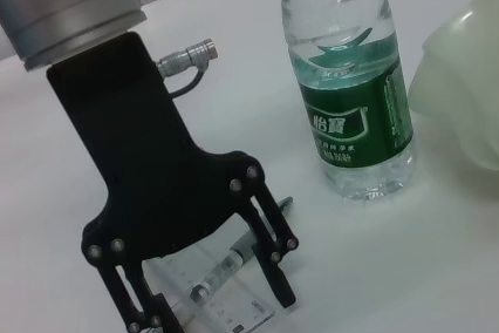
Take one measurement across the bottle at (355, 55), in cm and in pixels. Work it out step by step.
Physical size: about 5.8 cm
Opposite edges: (293, 69), (397, 47)
Apparent size = sqrt((397 - 293)^2 + (69 - 47)^2) = 106 px
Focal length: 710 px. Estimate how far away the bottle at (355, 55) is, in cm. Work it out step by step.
Depth = focal length * physical size / apparent size = 710 * 5.8 / 106 = 38.8 cm
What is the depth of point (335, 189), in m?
0.44
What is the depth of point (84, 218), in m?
0.49
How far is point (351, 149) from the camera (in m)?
0.41
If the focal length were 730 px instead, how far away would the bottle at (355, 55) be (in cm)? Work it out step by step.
Depth = focal length * physical size / apparent size = 730 * 5.8 / 106 = 39.9 cm
